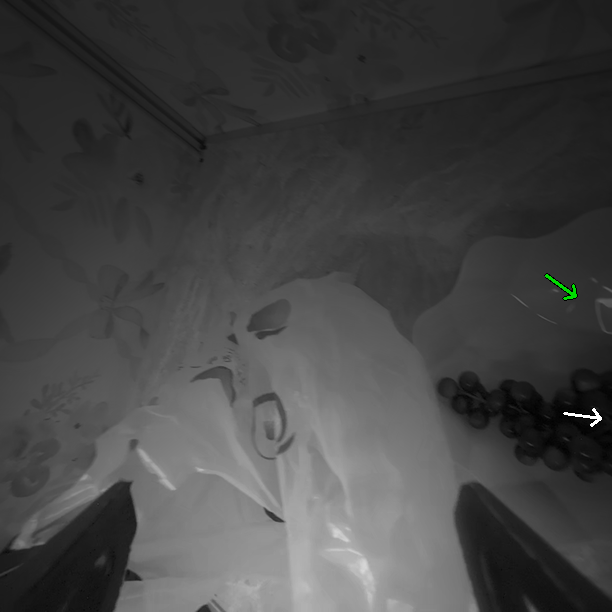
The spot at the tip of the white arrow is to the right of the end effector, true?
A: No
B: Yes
B

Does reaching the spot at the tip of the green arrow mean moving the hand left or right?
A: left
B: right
B

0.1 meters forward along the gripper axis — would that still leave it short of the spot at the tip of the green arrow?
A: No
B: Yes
B

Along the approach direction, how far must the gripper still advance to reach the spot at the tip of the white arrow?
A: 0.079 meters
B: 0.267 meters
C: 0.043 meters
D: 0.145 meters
D

